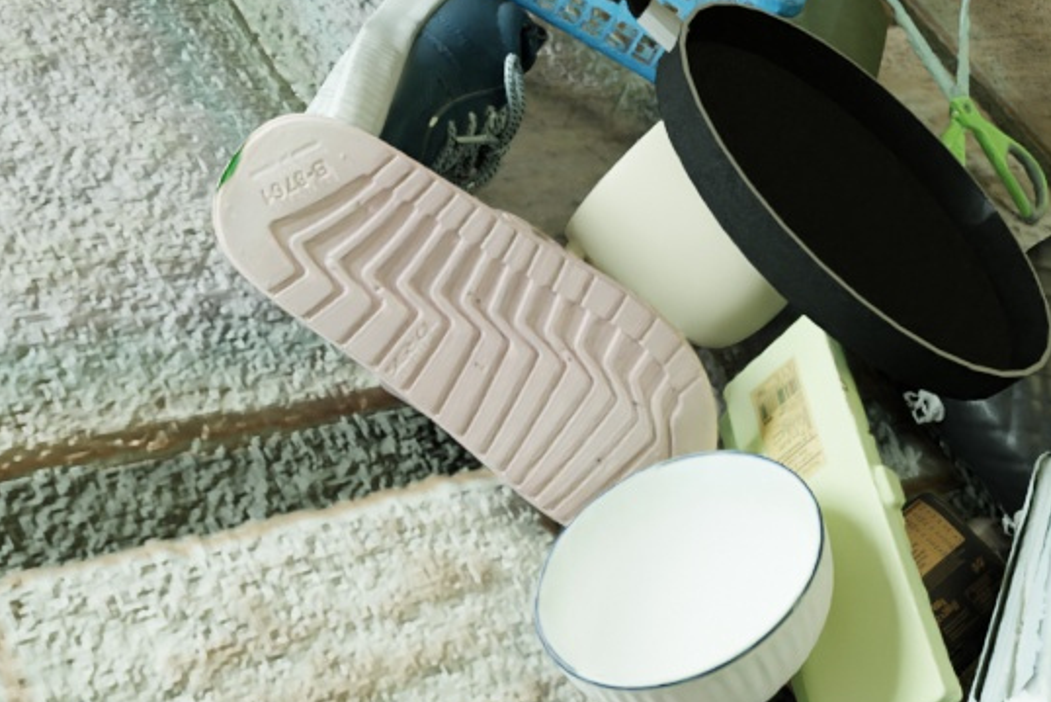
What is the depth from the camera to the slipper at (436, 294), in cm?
74.2
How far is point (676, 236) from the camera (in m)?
0.803
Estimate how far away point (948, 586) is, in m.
0.787
